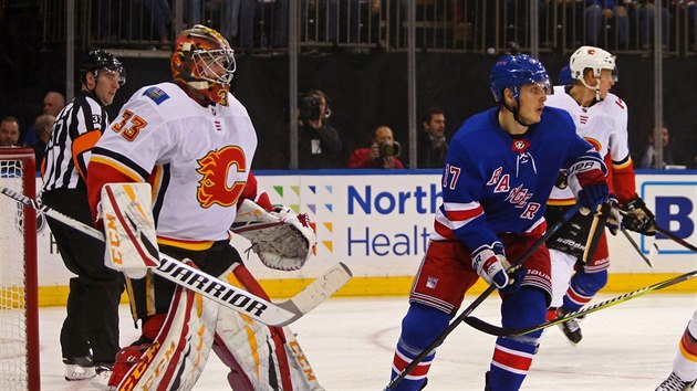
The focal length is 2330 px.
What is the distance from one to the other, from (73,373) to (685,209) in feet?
22.1

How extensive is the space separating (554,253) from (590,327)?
7.02ft

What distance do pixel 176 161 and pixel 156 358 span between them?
20.9 inches

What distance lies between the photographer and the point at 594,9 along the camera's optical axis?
16.5 metres

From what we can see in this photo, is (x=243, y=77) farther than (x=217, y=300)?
Yes

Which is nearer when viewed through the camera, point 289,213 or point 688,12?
point 289,213

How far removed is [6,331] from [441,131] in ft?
23.4

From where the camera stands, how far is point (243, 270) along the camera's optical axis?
6.21 m

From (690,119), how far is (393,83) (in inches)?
85.7

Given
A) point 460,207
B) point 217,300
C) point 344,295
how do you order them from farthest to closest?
point 344,295, point 460,207, point 217,300

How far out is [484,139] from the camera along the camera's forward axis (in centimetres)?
704

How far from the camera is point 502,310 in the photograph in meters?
7.20

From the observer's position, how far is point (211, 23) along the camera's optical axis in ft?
49.2

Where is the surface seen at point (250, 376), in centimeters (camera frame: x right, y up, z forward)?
(-25, -46, 594)

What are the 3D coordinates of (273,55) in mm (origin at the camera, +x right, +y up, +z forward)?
(-483, 906, 15067)

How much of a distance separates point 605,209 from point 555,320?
47 centimetres

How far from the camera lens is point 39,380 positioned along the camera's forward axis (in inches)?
313

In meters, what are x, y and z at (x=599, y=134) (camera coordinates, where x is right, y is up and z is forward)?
(1.12, 0.28, 10.44)

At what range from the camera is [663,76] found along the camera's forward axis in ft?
52.2

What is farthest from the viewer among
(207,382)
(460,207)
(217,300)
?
(207,382)

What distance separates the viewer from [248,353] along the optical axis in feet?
19.4

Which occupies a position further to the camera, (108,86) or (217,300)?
(108,86)

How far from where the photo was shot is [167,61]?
1474cm
